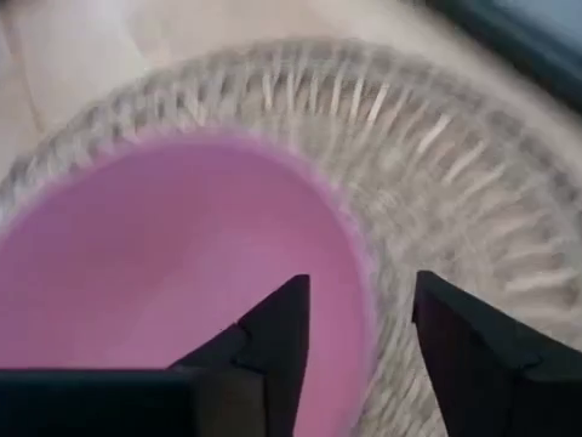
Looking at this photo, is the point at x=535, y=374 or the point at x=555, y=103 farther from where the picture was taken?
=> The point at x=555, y=103.
Measure the straight-line distance from the point at x=488, y=356 to the point at x=254, y=416. Measure in millimeters.
=> I'd say 40mm.
Would you say the point at x=531, y=79 sits under 600mm away from the camera? Reply YES or NO.
=> YES.
If I'm looking through this camera, how far away is the point at x=254, y=416 in millimeters?
=> That's 53mm.
How much greater is the camera distance to the point at x=497, y=281 than to the point at x=488, y=356 in millimeters?
=> 126mm.
What is the distance between the camera and the point at x=212, y=287 in millimeters?
=> About 197mm from the camera.
